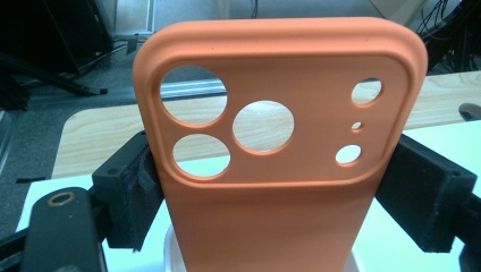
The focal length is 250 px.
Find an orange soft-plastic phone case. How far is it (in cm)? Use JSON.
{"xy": [284, 170], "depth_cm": 8.0}
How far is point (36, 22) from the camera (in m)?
0.874
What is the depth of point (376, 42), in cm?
5.9
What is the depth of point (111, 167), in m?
0.067
